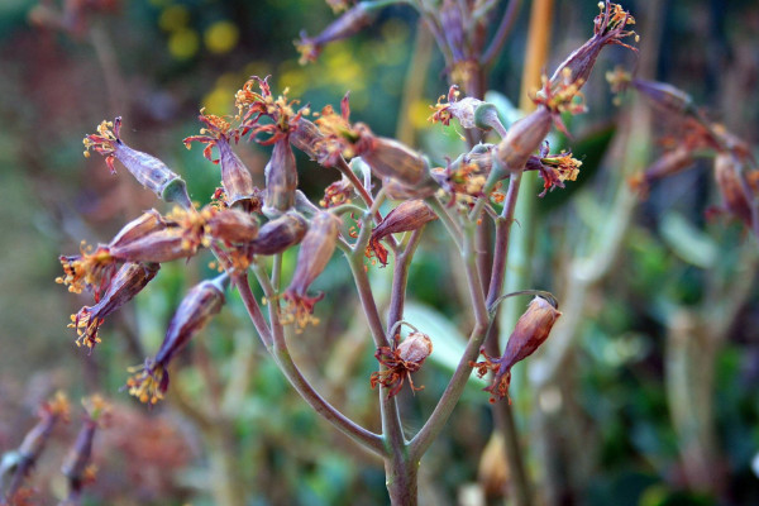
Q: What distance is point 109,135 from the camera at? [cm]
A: 18.3 cm
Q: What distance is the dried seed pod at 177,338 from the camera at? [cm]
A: 16.0 cm
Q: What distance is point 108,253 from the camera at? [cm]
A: 16.1 cm
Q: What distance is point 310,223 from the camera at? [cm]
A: 15.9 cm
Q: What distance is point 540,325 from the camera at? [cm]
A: 16.9 cm
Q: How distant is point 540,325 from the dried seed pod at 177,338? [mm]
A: 55 mm
